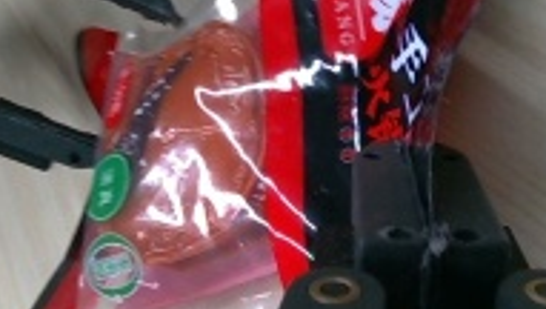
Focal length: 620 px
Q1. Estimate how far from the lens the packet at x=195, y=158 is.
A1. approximately 0.131 meters

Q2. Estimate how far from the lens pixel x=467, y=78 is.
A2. approximately 0.113 meters

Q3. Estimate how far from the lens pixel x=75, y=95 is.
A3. approximately 0.246 meters

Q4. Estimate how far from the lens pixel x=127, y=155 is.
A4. approximately 0.148 meters

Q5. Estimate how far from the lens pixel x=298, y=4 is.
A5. approximately 0.121 meters

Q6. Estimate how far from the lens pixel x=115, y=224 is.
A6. approximately 0.142 meters

